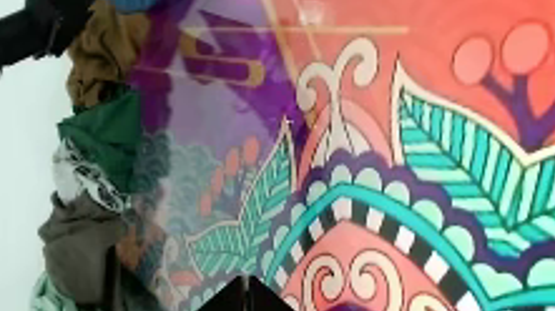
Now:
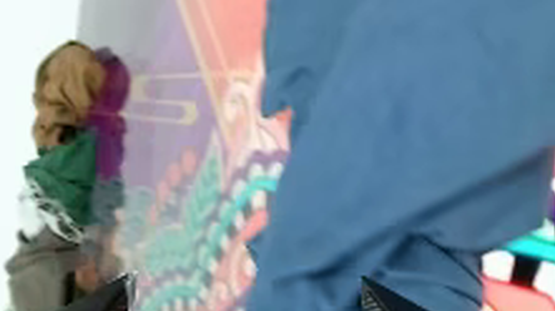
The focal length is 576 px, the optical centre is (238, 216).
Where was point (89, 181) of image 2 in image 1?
[132, 145]
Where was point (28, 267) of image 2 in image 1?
[65, 236]
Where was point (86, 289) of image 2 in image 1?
[127, 264]
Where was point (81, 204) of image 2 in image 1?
[124, 170]
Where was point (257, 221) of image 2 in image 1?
[341, 237]
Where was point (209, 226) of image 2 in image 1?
[276, 230]
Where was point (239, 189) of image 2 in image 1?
[317, 192]
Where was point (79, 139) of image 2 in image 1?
[121, 97]
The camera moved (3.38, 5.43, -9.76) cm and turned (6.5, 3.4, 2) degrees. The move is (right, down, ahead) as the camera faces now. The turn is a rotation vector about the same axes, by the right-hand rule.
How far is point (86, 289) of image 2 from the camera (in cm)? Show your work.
Same point in image 1: (127, 264)
Lens distortion: small
With the camera's turn undone = (127, 264) rotated by (-6.5, -3.4, -2) degrees = (92, 336)
Shift in y = 336 - 289 = 47 px
Pixels from centre = 336 - 216 = 120 px
Depth = (focal length * move down - pixels from centre * move ahead) / shift = (576 * 5.43 - 120 * (-9.76)) / 47 = (3127.68 - (-1171.2)) / 47 = 4298.88 / 47 = 91.5 cm
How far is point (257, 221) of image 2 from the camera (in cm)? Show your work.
Same point in image 1: (341, 237)
Lens distortion: small
With the camera's turn undone = (341, 237) rotated by (-6.5, -3.4, -2) degrees = (309, 299)
Shift in y = 299 - 221 = 78 px
Pixels from centre = 299 - 216 = 83 px
Depth = (focal length * move down - pixels from centre * move ahead) / shift = (576 * 5.43 - 83 * (-9.76)) / 78 = (3127.68 - (-810.08)) / 78 = 3937.76 / 78 = 50.5 cm
